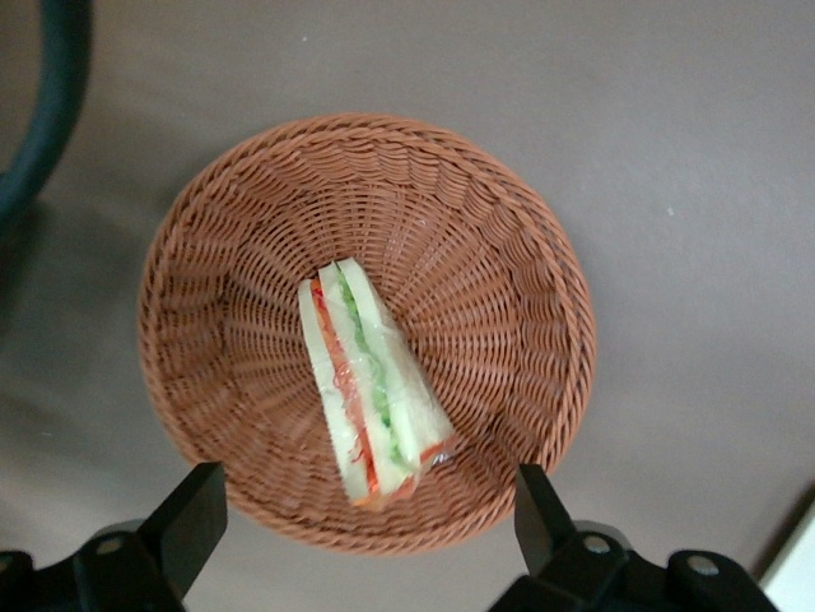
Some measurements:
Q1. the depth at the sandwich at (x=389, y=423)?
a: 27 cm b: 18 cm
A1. a: 27 cm

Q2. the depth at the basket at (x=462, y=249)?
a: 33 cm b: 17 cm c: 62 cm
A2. a: 33 cm

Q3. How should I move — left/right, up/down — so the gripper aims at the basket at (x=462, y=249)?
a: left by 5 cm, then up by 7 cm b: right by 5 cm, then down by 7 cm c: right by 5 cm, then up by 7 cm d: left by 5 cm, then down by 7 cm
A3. c: right by 5 cm, then up by 7 cm

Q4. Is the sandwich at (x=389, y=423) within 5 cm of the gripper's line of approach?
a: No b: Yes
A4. b: Yes

